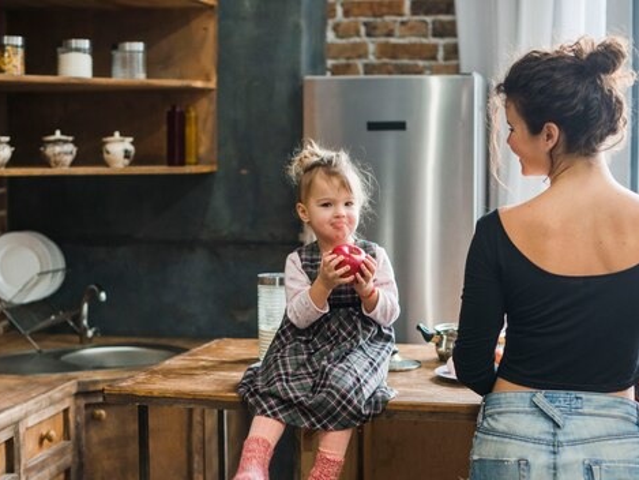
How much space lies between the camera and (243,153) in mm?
4090

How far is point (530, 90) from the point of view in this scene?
2.05 meters

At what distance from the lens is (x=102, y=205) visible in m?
4.23

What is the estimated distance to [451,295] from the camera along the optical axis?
3935mm

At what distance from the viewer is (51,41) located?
4.12 m

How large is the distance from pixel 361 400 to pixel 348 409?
0.11 ft

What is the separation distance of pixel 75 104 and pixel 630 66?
195 cm

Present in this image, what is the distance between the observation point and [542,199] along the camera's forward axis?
2071 millimetres

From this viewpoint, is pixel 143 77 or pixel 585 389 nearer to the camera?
pixel 585 389

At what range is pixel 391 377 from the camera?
270cm

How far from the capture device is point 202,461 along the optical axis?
140 inches

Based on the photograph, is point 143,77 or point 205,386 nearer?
point 205,386

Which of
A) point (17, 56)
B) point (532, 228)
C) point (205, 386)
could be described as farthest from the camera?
point (17, 56)

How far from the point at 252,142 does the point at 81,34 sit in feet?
2.41

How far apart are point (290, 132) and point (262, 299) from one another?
124 centimetres

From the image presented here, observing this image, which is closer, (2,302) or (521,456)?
(521,456)

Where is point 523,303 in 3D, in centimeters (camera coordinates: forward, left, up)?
(206, -37, -11)

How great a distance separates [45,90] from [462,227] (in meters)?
1.53

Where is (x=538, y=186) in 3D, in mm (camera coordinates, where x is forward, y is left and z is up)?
(4071, -774, 190)

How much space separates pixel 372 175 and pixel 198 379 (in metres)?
1.43

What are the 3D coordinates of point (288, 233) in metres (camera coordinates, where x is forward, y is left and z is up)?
(4.09, 0.11, 0.02)

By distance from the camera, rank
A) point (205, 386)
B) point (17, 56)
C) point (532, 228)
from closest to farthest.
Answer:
point (532, 228) < point (205, 386) < point (17, 56)

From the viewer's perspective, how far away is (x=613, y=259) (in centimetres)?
202
